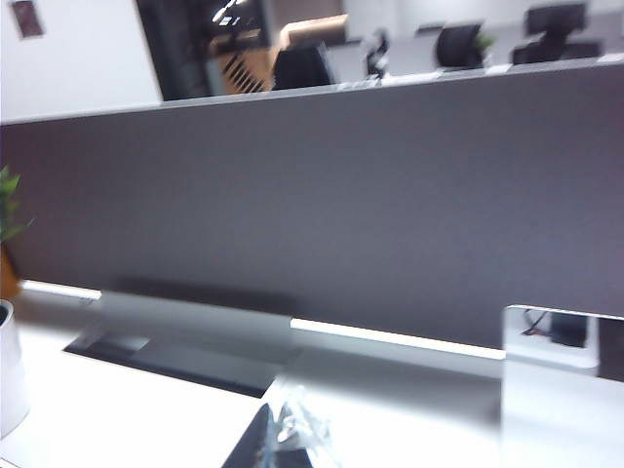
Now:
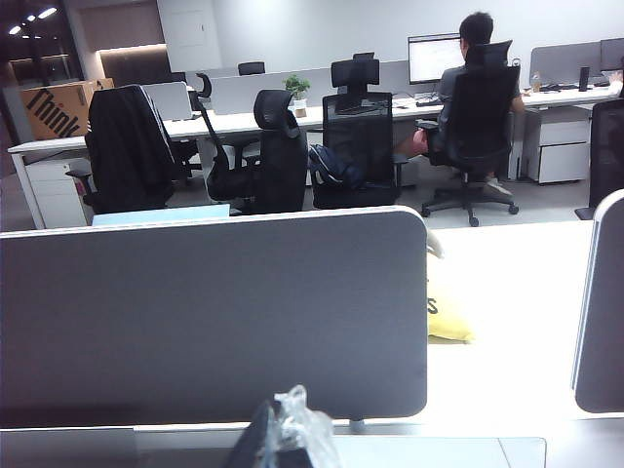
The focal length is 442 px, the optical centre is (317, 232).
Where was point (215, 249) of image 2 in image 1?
[397, 117]
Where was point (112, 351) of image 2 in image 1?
[278, 235]
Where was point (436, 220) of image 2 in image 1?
out of view
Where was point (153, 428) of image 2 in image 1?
[309, 328]
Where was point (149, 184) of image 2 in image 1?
hidden
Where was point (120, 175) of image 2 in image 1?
hidden
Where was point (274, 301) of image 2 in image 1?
[460, 189]
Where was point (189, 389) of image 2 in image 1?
[349, 288]
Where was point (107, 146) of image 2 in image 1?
hidden
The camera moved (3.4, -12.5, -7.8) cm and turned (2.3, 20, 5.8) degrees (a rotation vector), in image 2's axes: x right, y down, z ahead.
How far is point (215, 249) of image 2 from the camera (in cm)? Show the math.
Same point in image 1: (397, 117)
Lens distortion: small
Without the rotation = (397, 117) rotated by (-2.3, -20, -5.8) degrees = (230, 136)
Disparity in y = 136 - 249 = -113 px
Pixels from centre = 136 - 232 = -96 px
Depth = (focal length * move down - pixels from centre * move ahead) / disparity = (442 * (-12.5) - (-96) * (-7.8)) / (-113) = (-5525 - 748.8) / (-113) = -6273.8 / (-113) = 55.5 cm
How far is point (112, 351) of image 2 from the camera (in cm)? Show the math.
Same point in image 1: (278, 235)
Lens distortion: small
Without the rotation = (278, 235) rotated by (-2.3, -20, -5.8) degrees = (112, 267)
Disparity in y = 267 - 351 = -84 px
Pixels from centre = 267 - 232 = 35 px
Depth = (focal length * move down - pixels from centre * move ahead) / disparity = (442 * (-12.5) - 35 * (-7.8)) / (-84) = (-5525 - (-273)) / (-84) = -5252 / (-84) = 62.5 cm
